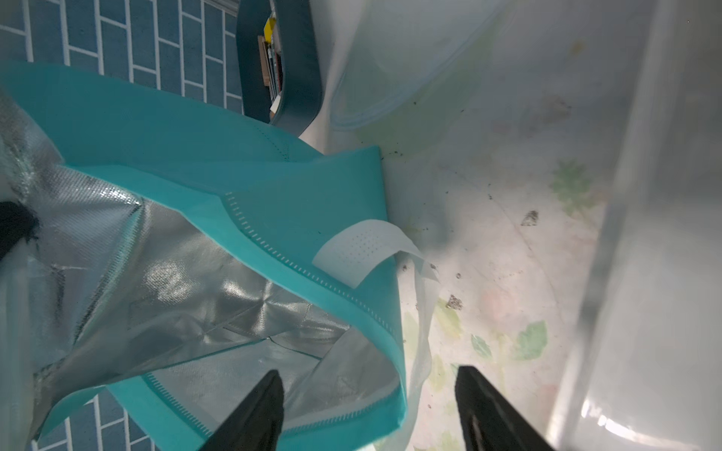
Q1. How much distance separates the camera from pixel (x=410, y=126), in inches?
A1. 10.4 in from the camera.

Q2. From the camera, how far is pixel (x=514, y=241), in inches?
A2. Estimated at 7.8 in.

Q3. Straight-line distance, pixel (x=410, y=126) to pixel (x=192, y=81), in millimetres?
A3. ~561 mm

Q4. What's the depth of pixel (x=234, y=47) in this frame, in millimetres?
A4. I'd estimate 598 mm.

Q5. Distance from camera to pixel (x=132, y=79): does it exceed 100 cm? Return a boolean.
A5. False

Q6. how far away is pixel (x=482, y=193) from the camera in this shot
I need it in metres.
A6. Roughly 0.214 m from the viewpoint.

